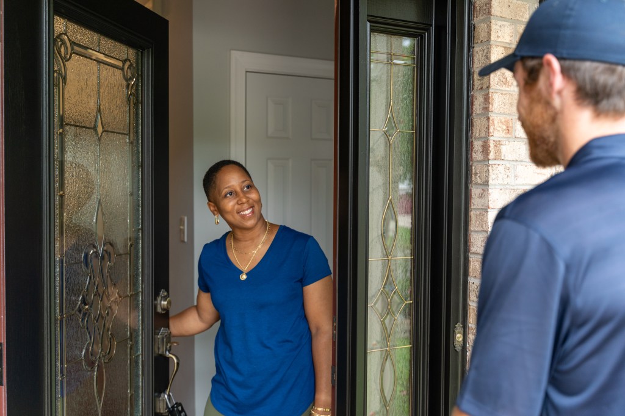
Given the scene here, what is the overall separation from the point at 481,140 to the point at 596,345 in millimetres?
1231

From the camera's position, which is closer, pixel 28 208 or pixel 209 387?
pixel 28 208

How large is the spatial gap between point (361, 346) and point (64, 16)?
1.36m

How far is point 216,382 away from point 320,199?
59.9 inches

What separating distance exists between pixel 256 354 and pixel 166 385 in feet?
1.18

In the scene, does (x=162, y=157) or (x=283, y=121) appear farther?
(x=283, y=121)

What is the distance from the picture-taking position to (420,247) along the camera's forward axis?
6.69 feet

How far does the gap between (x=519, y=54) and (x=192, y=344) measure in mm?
2786

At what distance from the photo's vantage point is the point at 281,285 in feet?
7.46

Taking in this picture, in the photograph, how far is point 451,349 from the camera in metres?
2.02

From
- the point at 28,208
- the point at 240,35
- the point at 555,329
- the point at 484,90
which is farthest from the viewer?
the point at 240,35

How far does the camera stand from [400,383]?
2088 mm

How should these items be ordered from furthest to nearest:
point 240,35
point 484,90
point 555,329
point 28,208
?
point 240,35 → point 484,90 → point 28,208 → point 555,329

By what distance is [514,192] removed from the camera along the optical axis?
201 cm

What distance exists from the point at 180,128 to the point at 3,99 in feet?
6.35

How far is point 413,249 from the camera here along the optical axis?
2.05 meters

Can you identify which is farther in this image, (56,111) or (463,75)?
(463,75)

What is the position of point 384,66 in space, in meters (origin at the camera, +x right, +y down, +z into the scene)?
(0.25, -0.48, 1.96)

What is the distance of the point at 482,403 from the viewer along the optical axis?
863mm

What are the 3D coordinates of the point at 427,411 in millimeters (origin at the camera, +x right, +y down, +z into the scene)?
(415, 735, 2080)

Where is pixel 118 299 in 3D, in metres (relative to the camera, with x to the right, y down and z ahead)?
(-0.67, 0.32, 1.99)

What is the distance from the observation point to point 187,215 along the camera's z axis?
329cm

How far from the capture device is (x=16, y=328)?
146 centimetres
